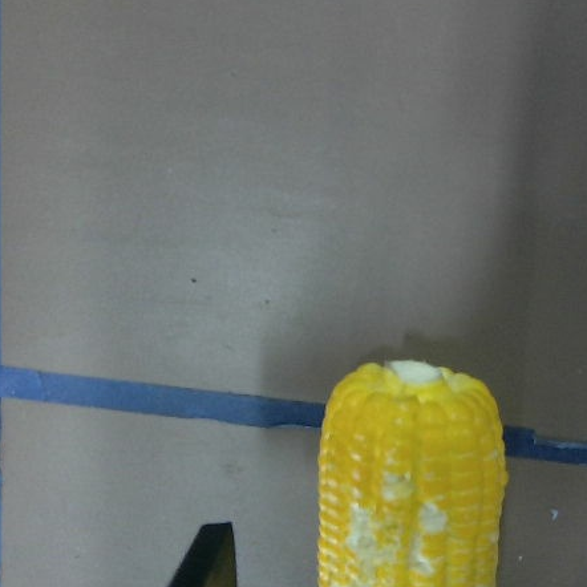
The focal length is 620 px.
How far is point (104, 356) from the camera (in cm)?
19.3
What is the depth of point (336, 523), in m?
0.157
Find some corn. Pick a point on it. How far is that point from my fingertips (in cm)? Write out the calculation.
Where the fingertips would meet: at (417, 535), depth ≈ 16.0 cm
Corn: at (412, 450), depth ≈ 14.6 cm
Forward = object depth − fingertip depth = 14.6 − 16.0 = -1.4 cm
Right of the fingertips ≈ -0.2 cm
Down from the fingertips ≈ -2.5 cm
Total distance = √(forward² + right² + down²) = √((-1.4)² + (-0.2)² + (-2.5)²) = 2.9 cm
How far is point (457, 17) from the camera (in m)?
0.172
